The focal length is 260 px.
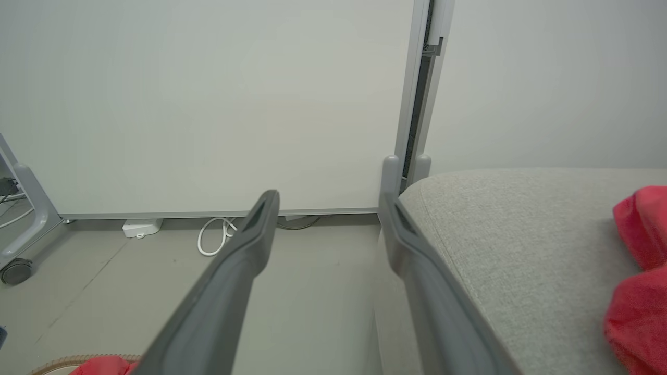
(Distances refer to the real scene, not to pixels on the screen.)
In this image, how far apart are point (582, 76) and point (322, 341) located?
2.648ft

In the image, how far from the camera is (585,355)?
0.140 m

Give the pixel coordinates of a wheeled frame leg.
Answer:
(21, 239)

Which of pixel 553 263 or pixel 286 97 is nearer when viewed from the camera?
pixel 553 263

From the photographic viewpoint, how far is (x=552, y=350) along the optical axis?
14.9 centimetres

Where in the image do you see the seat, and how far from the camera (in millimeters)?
[510, 229], 236 millimeters

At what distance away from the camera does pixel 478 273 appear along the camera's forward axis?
0.210 m

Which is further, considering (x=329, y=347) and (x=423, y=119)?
(x=423, y=119)

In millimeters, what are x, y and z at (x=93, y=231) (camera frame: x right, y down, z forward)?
(-734, 138, 764)

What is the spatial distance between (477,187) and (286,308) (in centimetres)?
45.8

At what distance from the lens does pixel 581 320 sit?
157 millimetres

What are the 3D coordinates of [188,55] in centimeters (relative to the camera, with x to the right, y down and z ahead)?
(-28.9, -26.8, 51.1)

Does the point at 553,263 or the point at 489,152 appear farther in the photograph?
the point at 489,152

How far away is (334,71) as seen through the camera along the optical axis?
53.5 cm

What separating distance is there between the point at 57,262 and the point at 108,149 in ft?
1.173

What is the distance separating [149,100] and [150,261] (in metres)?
0.412

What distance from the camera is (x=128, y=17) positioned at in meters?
0.471

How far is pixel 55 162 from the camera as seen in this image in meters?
0.626

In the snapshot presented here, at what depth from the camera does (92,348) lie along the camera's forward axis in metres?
0.475
